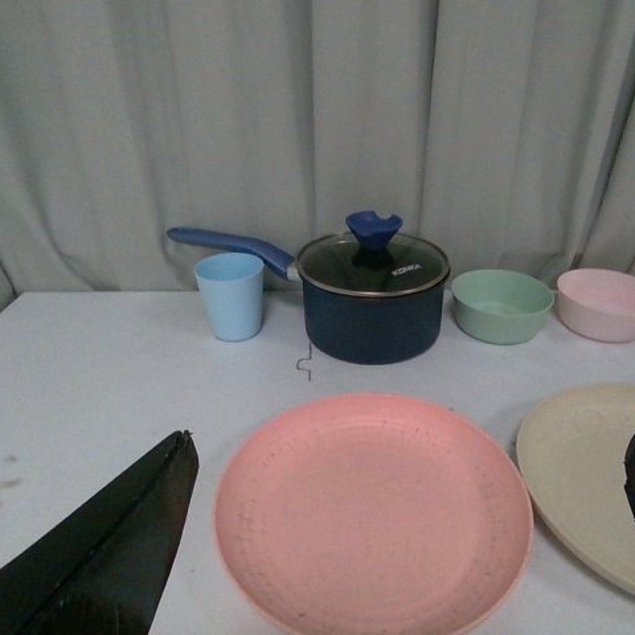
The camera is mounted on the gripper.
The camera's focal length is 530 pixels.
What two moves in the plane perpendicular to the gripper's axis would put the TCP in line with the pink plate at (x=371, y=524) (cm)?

Right: 0.6 centimetres and down: 25.8 centimetres.

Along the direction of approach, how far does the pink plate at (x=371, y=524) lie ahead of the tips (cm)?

19.0 centimetres.

